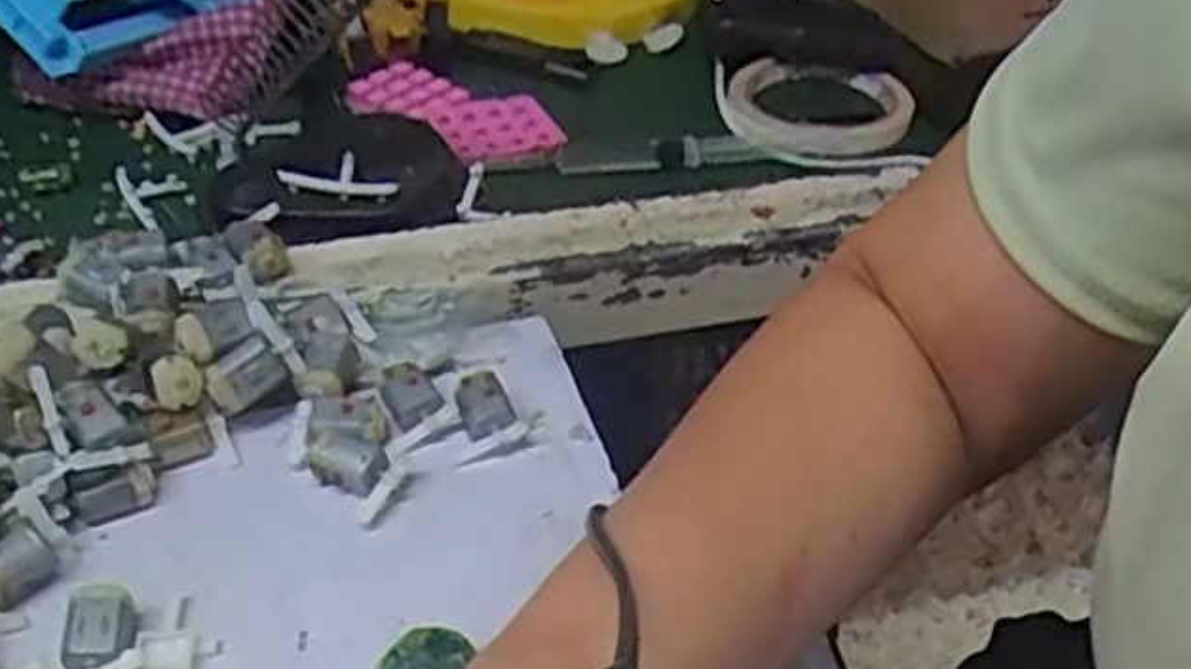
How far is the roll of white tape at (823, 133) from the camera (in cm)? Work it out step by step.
Opposite edges: (715, 100), (910, 126)
Physical span ≈ 10.6 cm
Apparent span = √((910 - 715)² + (126 - 100)²) = 197 px
Focal length ≈ 1180 px
Distance = focal length · physical span / apparent span = 1180 · 10.6 / 197 = 63.5 cm
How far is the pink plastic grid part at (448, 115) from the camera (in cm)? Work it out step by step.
Opposite edges: (347, 86), (562, 146)
Physical span ≈ 11.6 cm
Apparent span = √((562 - 347)² + (146 - 86)²) = 223 px
Distance = focal length · physical span / apparent span = 1180 · 11.6 / 223 = 61.4 cm
